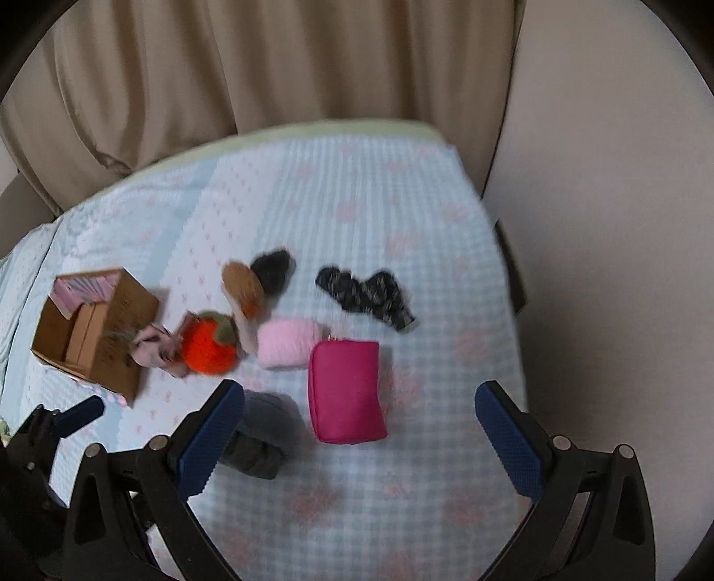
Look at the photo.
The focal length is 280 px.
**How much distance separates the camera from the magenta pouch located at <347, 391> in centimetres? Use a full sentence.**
The estimated depth of the magenta pouch located at <347, 391> from the camera is 24.8 centimetres.

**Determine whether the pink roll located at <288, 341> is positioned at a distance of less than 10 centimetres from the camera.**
Nope

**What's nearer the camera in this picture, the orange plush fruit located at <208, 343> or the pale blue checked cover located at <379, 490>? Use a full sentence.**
Measured from the camera, the closer of the orange plush fruit located at <208, 343> and the pale blue checked cover located at <379, 490> is the pale blue checked cover.

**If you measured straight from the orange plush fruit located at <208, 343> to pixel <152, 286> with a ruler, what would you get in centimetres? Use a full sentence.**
The orange plush fruit located at <208, 343> and pixel <152, 286> are 24.0 centimetres apart.

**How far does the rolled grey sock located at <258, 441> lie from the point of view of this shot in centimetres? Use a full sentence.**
The distance between the lens and the rolled grey sock located at <258, 441> is 21.9 centimetres.

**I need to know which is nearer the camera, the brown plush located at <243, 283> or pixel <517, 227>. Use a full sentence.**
Between the brown plush located at <243, 283> and pixel <517, 227>, the lens is nearest to the brown plush located at <243, 283>.

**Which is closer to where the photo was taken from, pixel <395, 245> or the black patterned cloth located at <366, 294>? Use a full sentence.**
Between pixel <395, 245> and the black patterned cloth located at <366, 294>, the lens is nearest to the black patterned cloth located at <366, 294>.

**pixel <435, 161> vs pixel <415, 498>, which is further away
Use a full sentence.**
Of pixel <435, 161> and pixel <415, 498>, the one farther from the camera is pixel <435, 161>.

